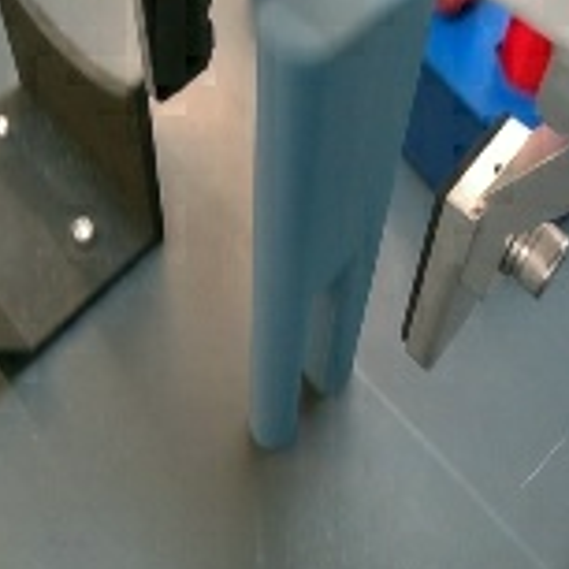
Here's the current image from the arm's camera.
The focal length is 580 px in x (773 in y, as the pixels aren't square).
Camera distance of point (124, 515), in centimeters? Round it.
Roughly 23 cm.
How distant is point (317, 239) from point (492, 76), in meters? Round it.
roughly 0.16 m
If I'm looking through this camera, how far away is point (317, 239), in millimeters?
I'd say 168 mm.
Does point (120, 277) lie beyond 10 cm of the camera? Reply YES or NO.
YES
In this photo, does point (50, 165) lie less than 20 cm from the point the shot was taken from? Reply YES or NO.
NO
